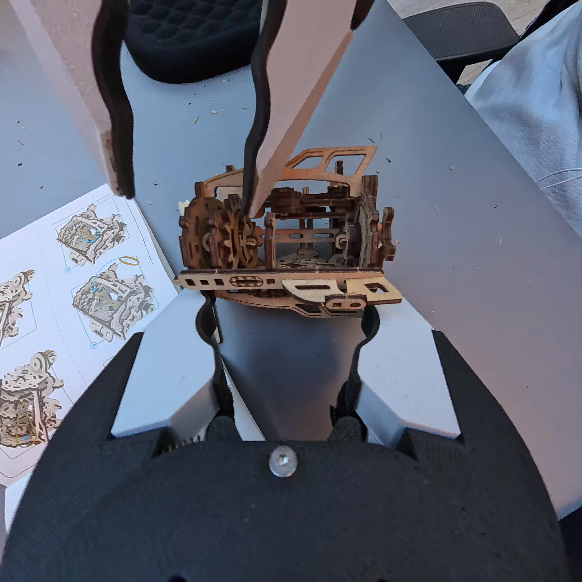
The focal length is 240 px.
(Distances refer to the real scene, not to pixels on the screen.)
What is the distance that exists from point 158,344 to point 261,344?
0.264 feet

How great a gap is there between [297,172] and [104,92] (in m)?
0.069

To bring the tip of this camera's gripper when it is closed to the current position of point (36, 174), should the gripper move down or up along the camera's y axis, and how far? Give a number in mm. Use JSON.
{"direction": "up", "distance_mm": 74}

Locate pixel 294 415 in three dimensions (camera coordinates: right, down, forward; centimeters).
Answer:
(0.2, 7.6, 14.8)

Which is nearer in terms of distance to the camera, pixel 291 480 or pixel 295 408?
pixel 291 480

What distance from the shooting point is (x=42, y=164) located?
18.7 cm

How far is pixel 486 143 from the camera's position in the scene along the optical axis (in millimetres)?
183

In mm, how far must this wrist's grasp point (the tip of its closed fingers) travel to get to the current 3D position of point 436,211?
114

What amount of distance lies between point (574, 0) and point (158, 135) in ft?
1.886

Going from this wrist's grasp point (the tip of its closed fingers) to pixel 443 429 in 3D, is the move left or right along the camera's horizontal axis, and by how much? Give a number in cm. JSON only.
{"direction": "right", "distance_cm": 3.8}

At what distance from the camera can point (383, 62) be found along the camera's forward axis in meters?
0.200

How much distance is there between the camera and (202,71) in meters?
0.195

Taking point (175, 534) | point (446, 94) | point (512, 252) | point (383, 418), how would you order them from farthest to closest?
point (446, 94) > point (512, 252) > point (383, 418) > point (175, 534)

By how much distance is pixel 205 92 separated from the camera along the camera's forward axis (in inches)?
7.78

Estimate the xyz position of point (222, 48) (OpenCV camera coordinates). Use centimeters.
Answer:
(-5.3, -18.6, 18.8)

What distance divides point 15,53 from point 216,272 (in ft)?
1.001

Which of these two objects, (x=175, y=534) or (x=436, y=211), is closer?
(x=175, y=534)

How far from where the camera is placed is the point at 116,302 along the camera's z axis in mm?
150

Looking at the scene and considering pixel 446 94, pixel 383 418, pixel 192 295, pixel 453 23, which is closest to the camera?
pixel 383 418

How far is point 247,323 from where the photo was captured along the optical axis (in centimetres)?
16.0

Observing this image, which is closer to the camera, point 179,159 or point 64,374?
point 64,374

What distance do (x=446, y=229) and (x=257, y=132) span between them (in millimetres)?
150

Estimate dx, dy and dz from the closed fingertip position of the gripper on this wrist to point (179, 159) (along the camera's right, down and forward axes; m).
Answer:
(-0.084, -0.085, 0.033)

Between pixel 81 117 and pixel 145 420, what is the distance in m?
0.084

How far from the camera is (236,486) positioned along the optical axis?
4.7 cm

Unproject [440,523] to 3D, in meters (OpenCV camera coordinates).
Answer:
(0.026, 0.040, 0.042)

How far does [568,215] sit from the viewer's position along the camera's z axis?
0.638 ft
